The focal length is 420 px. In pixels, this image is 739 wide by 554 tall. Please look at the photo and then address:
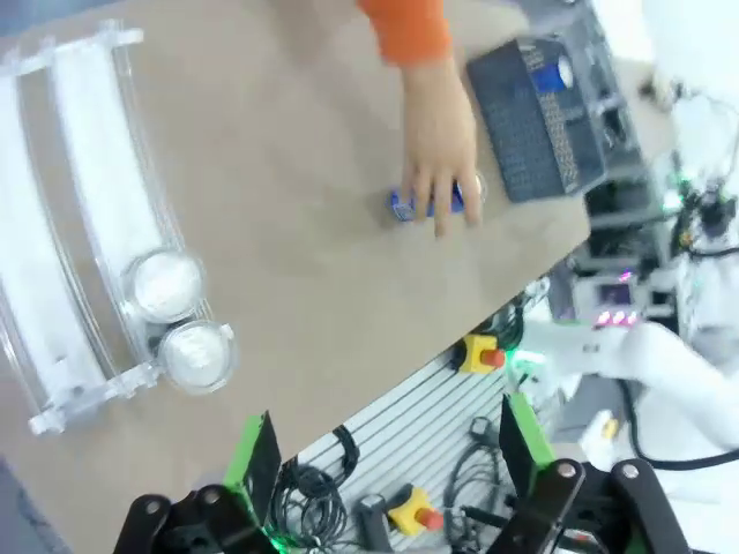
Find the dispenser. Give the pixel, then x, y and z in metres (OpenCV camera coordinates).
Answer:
(80, 209), at (-0.289, -0.074, 0.346)

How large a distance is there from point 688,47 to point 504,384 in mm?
3602

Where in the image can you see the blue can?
[403,206]

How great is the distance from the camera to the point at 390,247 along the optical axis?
58.1 cm

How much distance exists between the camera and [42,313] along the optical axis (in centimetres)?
31.9

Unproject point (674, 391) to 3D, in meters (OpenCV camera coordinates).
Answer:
(0.573, 0.203, 0.625)

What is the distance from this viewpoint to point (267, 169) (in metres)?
0.47

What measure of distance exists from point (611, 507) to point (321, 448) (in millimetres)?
643

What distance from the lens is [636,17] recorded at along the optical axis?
2.06m

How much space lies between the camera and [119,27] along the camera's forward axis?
35.5 centimetres

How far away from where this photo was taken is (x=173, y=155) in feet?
1.33

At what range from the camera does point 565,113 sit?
0.76 metres

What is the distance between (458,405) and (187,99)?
0.76 meters

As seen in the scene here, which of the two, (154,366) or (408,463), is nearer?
(154,366)

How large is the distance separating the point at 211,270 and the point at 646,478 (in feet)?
1.42

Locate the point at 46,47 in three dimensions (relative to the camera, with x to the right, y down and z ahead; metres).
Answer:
(-0.352, -0.257, 0.304)

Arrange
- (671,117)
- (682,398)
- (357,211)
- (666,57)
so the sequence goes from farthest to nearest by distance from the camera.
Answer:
1. (666,57)
2. (671,117)
3. (682,398)
4. (357,211)

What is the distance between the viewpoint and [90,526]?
0.33m
